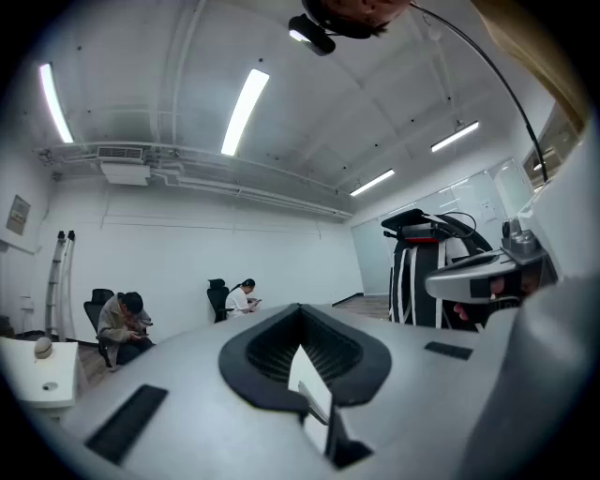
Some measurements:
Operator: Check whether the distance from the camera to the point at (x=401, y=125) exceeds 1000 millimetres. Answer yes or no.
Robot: yes
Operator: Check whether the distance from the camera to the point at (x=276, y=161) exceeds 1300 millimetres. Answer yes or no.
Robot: yes
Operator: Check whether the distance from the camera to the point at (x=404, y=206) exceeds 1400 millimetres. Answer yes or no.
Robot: yes
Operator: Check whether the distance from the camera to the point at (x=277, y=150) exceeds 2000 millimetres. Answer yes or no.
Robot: yes
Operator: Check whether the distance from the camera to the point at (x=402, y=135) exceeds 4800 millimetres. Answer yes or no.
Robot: no
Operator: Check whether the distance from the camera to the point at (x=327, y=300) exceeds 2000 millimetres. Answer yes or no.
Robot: yes
